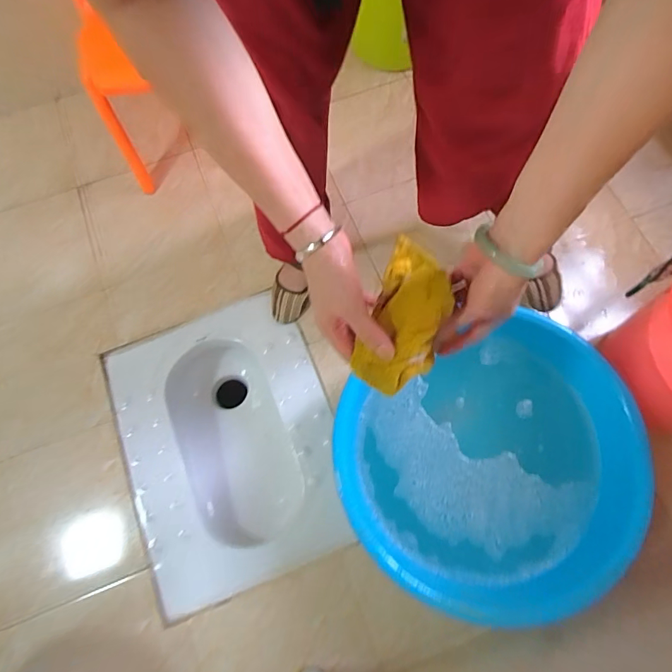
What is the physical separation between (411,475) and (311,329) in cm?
36.8

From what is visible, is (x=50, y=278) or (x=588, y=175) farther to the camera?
(x=50, y=278)

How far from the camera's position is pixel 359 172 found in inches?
42.32

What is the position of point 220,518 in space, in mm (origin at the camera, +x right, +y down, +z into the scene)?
(-232, 365, 871)

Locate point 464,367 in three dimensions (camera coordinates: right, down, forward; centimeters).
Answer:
(24.2, 6.0, 81.8)

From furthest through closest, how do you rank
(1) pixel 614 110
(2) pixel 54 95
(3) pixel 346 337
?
(2) pixel 54 95, (3) pixel 346 337, (1) pixel 614 110

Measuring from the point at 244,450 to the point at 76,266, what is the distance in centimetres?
58.3

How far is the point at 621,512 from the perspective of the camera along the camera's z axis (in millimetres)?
685

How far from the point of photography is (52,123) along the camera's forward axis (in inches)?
44.83

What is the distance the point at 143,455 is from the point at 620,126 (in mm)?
928

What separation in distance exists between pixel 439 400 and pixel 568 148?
0.555m

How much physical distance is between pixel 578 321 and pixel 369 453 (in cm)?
61.4

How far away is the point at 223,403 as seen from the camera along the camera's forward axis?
42.38 inches

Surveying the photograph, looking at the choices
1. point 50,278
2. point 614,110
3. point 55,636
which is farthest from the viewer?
point 50,278

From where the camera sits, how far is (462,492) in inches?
29.44

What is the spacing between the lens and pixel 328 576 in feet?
2.652

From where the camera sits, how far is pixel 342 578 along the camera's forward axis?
80.4cm

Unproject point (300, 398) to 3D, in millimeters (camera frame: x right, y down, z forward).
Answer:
(-75, 131, 915)

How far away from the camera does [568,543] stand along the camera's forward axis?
715 millimetres

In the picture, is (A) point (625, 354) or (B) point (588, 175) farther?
(A) point (625, 354)

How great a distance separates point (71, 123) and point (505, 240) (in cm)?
122.2

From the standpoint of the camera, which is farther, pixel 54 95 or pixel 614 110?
pixel 54 95

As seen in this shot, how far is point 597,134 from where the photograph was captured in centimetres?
28.9
